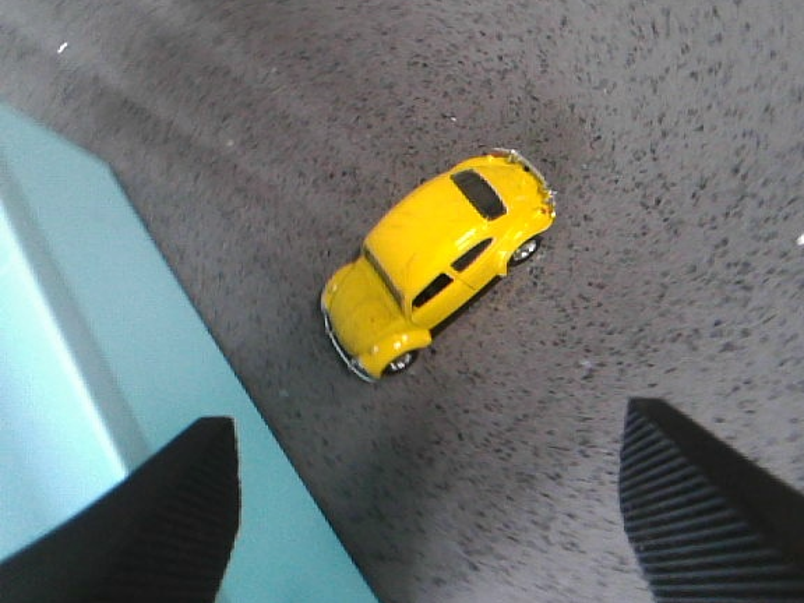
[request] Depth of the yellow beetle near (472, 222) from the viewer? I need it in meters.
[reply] Around 0.258 m
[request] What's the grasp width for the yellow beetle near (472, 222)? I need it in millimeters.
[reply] Around 47 mm
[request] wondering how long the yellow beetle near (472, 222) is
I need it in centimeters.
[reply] Around 11.1 cm
